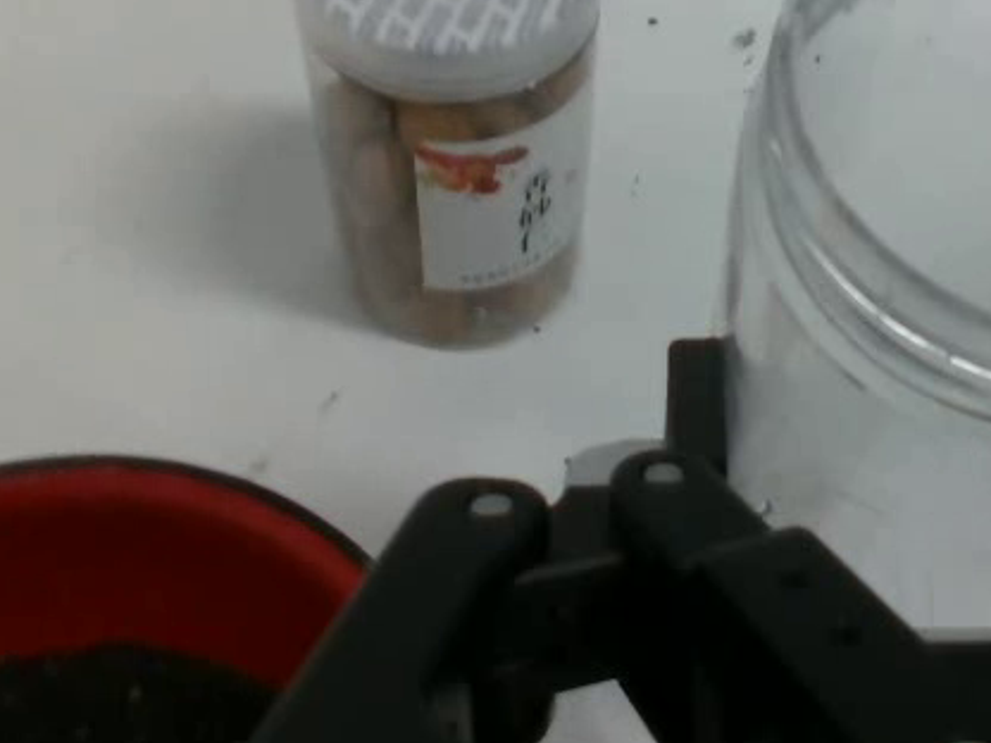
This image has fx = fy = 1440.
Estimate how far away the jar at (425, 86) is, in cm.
30.3
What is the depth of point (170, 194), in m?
0.392
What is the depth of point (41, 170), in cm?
39.1
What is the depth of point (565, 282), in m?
0.381
